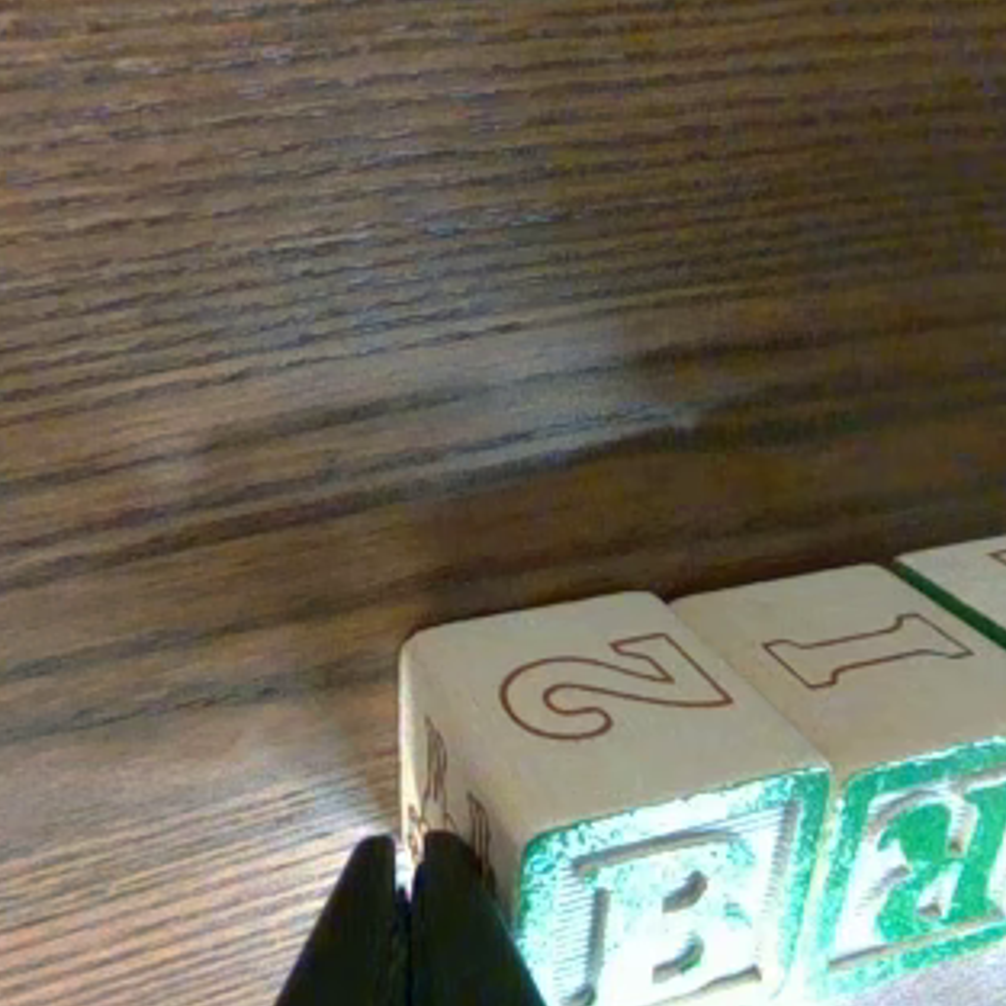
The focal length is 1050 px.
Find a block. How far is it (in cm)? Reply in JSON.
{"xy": [949, 737], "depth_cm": 9.5}
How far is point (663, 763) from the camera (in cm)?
8.9
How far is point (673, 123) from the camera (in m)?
0.10
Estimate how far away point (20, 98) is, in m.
0.07
